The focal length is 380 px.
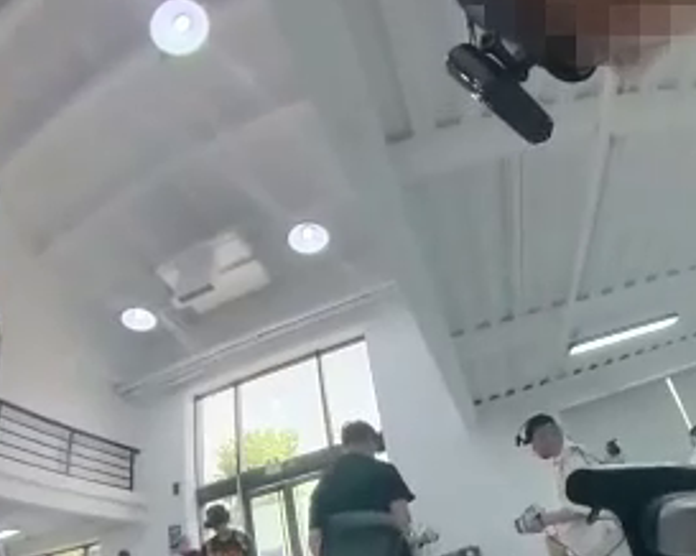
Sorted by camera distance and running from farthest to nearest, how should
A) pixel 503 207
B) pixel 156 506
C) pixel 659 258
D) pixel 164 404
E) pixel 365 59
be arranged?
pixel 164 404 → pixel 156 506 → pixel 659 258 → pixel 503 207 → pixel 365 59

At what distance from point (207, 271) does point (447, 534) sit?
4645 millimetres

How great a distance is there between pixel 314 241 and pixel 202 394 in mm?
3528

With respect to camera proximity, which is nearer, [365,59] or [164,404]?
[365,59]

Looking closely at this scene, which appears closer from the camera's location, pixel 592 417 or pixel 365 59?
pixel 365 59

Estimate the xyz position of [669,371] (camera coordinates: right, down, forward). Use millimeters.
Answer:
(4271, 1041, 3913)

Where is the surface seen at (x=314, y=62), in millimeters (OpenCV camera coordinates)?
(-143, -762, 1401)

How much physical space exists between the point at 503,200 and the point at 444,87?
812 mm

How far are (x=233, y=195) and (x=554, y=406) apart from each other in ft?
16.727

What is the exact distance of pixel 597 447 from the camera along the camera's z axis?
3.854 metres

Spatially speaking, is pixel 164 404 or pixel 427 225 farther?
pixel 164 404

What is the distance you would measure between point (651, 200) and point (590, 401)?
10.546 ft

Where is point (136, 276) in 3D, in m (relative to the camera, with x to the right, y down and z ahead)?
(-3.346, -0.140, 6.255)

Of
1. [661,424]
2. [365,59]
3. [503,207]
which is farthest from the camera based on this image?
[661,424]

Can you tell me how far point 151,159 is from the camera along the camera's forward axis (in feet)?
16.243

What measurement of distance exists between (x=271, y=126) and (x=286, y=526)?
5146 mm

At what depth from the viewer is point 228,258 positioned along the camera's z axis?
5.924 meters

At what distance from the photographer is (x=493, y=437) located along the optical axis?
4361 mm

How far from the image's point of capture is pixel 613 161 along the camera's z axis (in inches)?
78.91

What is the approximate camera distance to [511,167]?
206.1cm

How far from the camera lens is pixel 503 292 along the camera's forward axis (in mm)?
2930

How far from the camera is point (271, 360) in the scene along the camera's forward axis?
6478 mm

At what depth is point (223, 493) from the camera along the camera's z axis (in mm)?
5465
